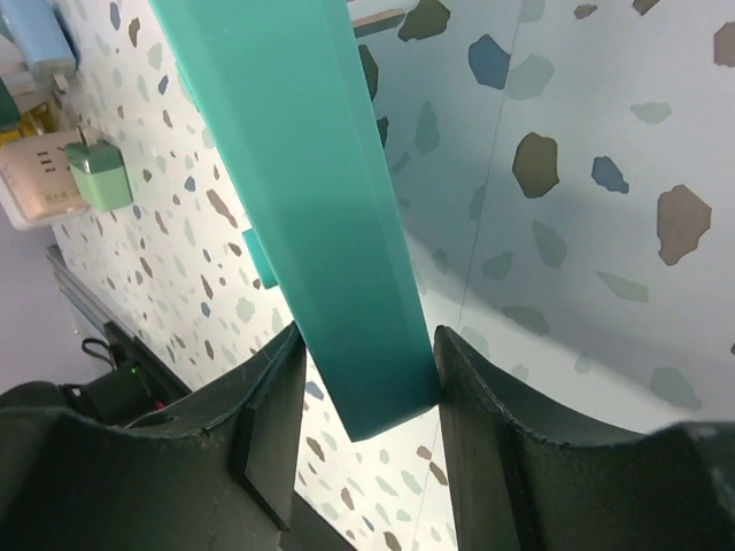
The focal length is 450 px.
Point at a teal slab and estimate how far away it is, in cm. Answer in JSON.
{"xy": [271, 69], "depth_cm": 9.4}
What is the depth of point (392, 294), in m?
0.118
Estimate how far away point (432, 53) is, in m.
0.140
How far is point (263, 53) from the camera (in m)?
0.093
